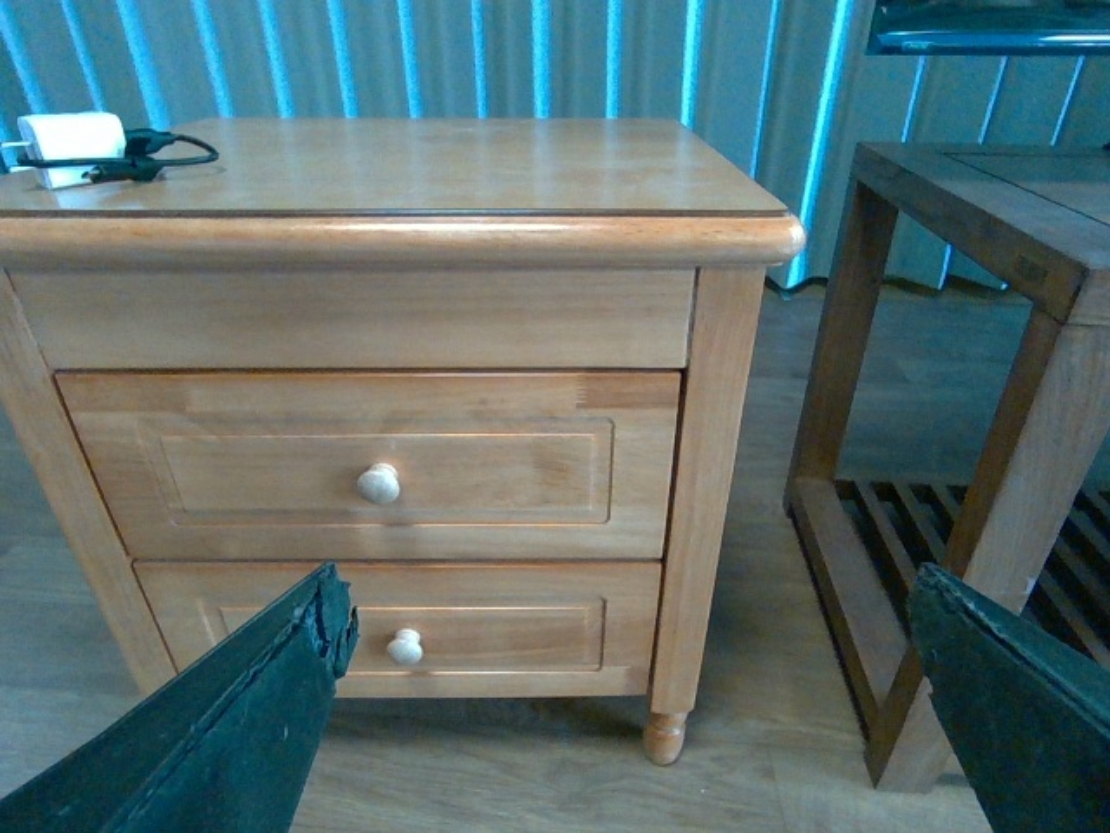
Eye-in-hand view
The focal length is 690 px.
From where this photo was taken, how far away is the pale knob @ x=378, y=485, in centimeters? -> 42
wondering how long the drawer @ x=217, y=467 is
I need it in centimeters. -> 36
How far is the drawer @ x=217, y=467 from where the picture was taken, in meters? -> 0.43
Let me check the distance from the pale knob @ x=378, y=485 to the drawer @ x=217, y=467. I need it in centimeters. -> 11
